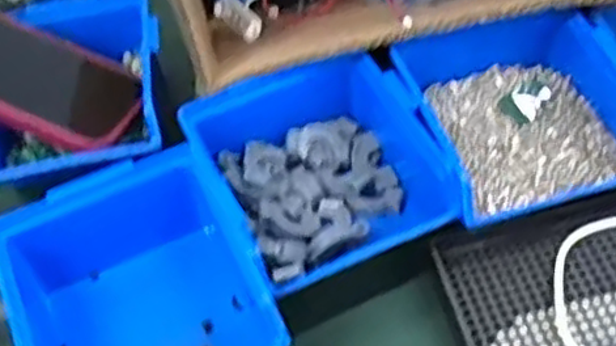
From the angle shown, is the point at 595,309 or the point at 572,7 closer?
the point at 595,309

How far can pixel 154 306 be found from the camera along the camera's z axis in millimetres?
470

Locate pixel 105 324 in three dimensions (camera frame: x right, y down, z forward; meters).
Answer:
(-0.113, 0.084, 0.466)

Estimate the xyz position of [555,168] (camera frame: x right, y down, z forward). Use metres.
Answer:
(0.143, -0.003, 0.475)

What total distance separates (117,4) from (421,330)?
0.300 metres

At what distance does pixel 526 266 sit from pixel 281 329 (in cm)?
14.1

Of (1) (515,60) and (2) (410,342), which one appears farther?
(1) (515,60)

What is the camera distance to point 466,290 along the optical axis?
43.5 centimetres

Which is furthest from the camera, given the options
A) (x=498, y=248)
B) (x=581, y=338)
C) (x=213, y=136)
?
(x=213, y=136)

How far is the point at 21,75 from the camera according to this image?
719 mm

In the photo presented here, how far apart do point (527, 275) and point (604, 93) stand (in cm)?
12.8

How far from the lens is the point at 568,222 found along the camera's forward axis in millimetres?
453

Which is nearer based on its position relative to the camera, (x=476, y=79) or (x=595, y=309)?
(x=595, y=309)

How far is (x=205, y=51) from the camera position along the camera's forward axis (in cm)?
47.8

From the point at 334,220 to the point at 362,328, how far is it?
72 mm

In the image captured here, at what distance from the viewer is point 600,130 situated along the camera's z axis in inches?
18.98

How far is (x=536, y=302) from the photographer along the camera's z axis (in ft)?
1.395

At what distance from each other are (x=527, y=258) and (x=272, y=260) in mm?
137

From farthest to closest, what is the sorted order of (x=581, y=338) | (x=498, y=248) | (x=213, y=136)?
1. (x=213, y=136)
2. (x=498, y=248)
3. (x=581, y=338)

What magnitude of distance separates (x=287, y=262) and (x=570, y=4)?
226 mm

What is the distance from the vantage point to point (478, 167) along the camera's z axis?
48.3cm

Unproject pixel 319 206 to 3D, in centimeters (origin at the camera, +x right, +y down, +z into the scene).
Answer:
(0.7, 2.0, 48.8)

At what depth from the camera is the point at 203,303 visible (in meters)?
0.464
